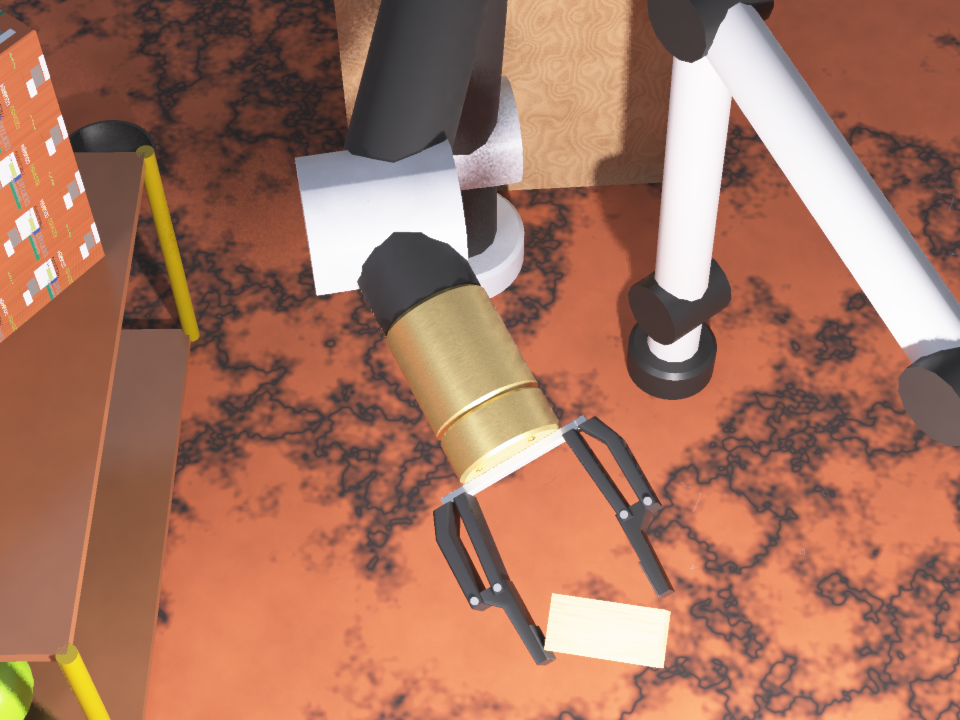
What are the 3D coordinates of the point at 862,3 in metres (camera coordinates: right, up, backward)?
(0.369, 0.344, -1.572)

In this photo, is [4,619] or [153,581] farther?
[153,581]

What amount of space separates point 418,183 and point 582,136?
466 mm

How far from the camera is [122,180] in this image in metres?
1.152

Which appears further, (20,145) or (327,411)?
(327,411)

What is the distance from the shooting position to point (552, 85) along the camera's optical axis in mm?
1335

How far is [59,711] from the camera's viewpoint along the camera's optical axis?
114.2 cm

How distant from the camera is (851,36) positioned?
1.545 meters

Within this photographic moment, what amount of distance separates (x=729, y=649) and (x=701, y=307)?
253mm

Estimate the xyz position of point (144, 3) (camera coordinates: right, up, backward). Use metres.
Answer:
(-0.326, 0.346, -1.583)

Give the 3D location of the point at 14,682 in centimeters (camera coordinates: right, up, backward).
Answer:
(-31.3, -21.7, -109.6)

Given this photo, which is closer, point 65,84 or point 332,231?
point 332,231

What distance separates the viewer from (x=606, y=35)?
1294mm

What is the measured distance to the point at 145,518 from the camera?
123.3cm

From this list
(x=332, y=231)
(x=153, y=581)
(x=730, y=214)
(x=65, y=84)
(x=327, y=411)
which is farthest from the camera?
(x=65, y=84)

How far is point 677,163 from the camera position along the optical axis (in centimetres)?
111.0

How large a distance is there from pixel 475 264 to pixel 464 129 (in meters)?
0.167

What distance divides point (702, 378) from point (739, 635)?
0.214 m

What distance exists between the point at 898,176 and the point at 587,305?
31.4 cm

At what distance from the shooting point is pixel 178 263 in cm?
126.4

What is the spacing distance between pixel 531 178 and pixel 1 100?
0.573 meters

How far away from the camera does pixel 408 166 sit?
950 mm

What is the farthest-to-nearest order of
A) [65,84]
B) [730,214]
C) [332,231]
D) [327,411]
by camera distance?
[65,84], [730,214], [327,411], [332,231]
